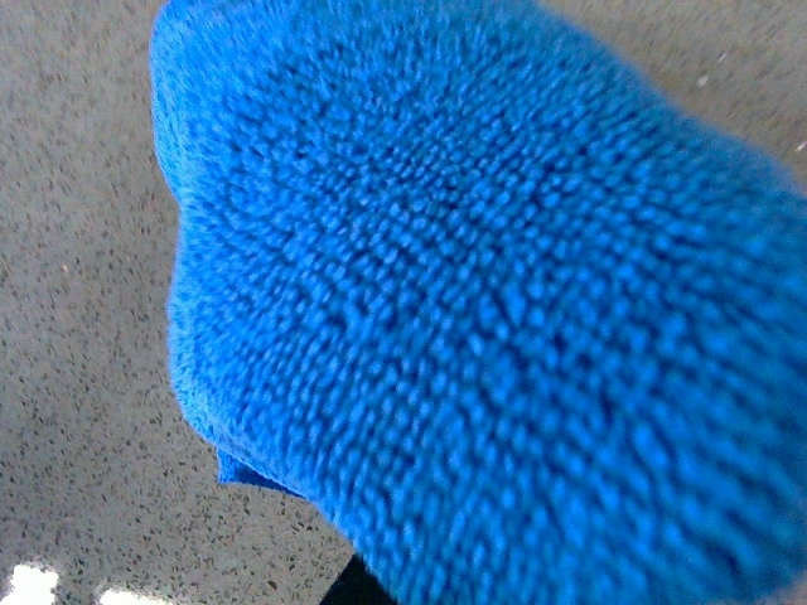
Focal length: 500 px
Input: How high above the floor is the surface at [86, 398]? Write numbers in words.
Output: Zero centimetres.
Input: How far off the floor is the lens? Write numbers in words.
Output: Twenty-two centimetres.
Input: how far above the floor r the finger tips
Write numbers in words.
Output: Twelve centimetres.
